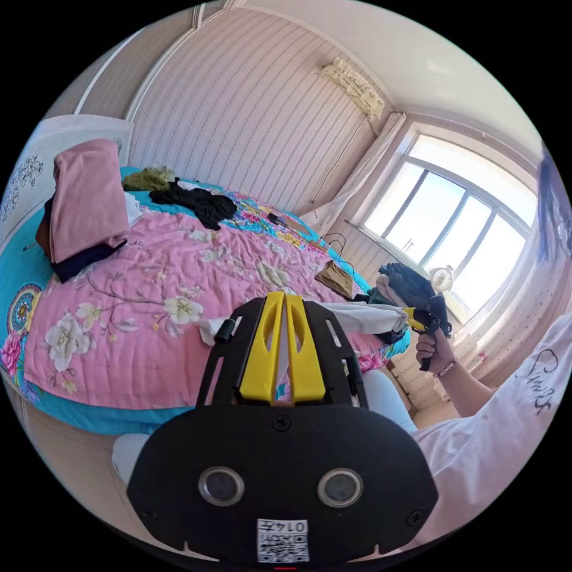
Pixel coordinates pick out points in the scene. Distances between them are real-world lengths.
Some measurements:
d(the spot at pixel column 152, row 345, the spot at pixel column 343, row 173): 3186 mm
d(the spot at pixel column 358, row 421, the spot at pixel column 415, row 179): 3164 mm
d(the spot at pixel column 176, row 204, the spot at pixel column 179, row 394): 1160 mm
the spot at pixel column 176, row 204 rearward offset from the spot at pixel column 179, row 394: 631 mm
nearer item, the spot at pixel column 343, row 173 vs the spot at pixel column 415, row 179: the spot at pixel column 415, row 179
